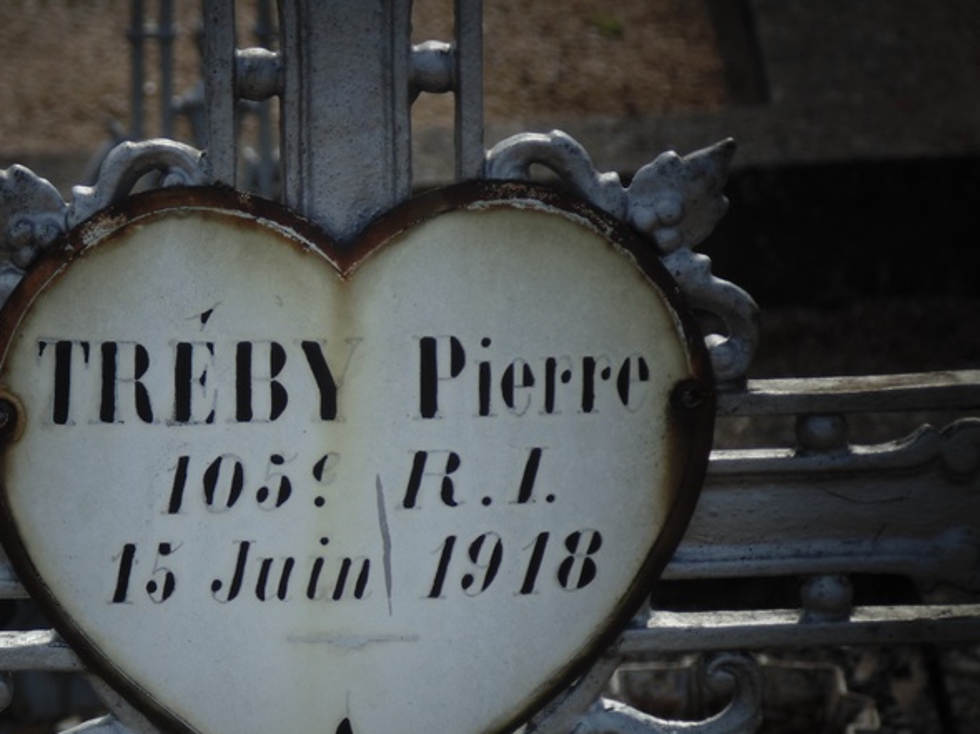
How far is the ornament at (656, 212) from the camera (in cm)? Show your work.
Edge pixels: (497, 143), (749, 369)
Real size ≈ 11.7 cm
Size in pixels = sqrt((749 - 497)^2 + (369 - 143)^2) = 338 px
Focal length ≈ 7310 px
Distance = focal length * real size / size in pixels = 7310 * 11.7 / 338 = 253.0 cm
